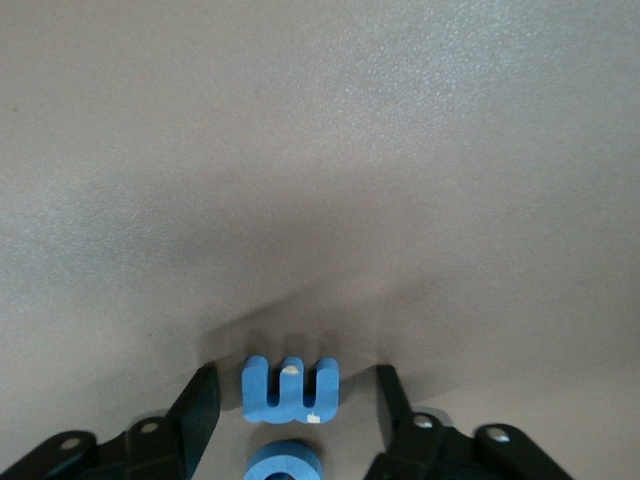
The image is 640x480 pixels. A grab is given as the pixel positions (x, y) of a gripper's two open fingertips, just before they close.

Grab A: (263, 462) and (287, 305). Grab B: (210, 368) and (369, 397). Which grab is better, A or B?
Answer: B

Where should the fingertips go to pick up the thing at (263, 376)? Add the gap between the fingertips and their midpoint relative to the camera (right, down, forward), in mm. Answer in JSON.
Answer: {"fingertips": [[183, 380], [395, 397]], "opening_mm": 84, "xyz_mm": [-13, 58, 152]}

